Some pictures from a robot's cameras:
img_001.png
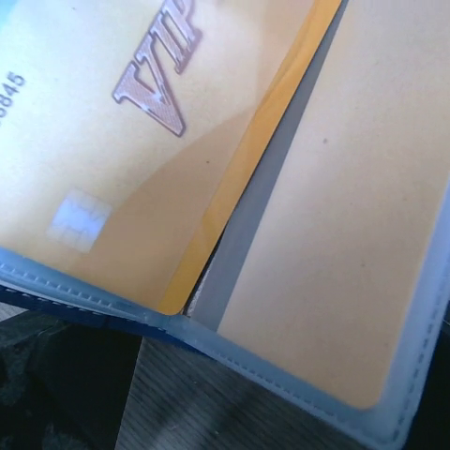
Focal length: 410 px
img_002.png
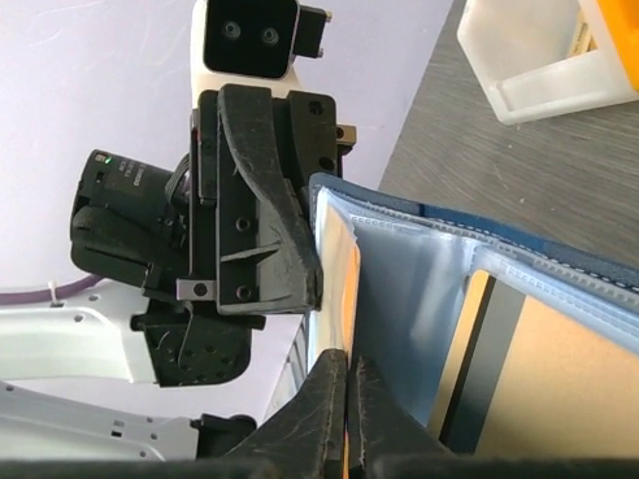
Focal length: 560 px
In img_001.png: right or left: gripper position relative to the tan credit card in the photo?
right
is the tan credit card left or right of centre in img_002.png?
right
